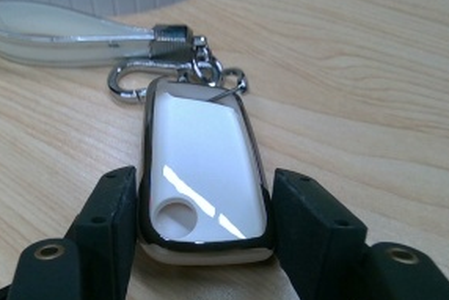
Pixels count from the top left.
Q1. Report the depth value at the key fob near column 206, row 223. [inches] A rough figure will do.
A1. roughly 3 inches

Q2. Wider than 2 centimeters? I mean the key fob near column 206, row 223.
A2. yes

